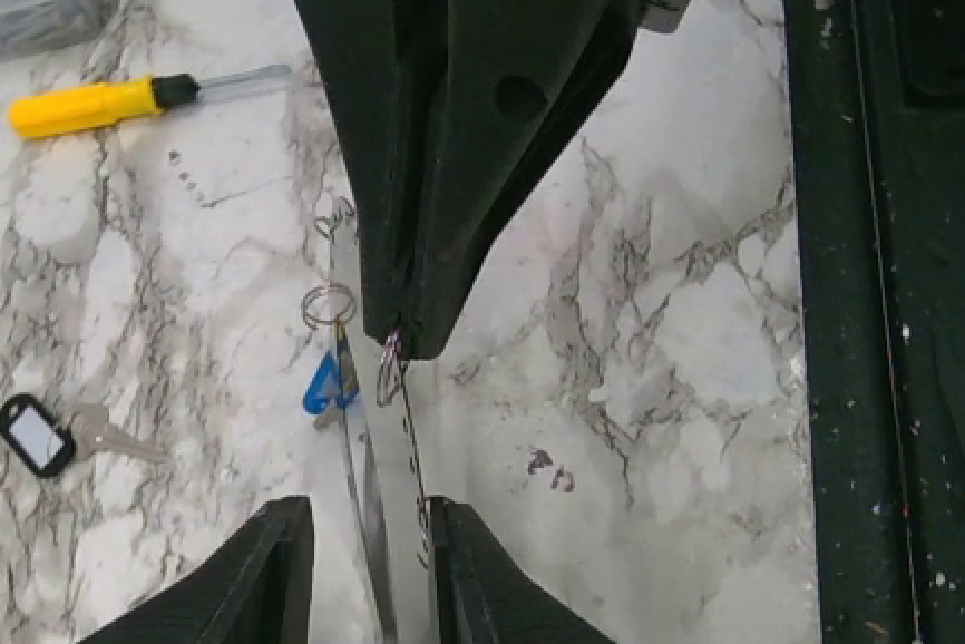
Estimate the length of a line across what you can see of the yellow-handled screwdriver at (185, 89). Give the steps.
True size ≈ 14.1 cm
Edges: (9, 122), (288, 70)
Apparent size = √((288 - 9)² + (122 - 70)²) = 284 px
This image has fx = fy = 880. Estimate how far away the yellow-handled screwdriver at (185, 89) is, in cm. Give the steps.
Depth = focal length × true size / apparent size = 880 × 14.1 / 284 = 43.7 cm
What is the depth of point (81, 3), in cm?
44.4
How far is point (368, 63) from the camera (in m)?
0.134
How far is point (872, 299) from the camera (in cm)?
31.7
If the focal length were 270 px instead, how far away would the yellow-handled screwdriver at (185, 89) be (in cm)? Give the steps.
Depth = focal length × true size / apparent size = 270 × 14.1 / 284 = 13.4 cm
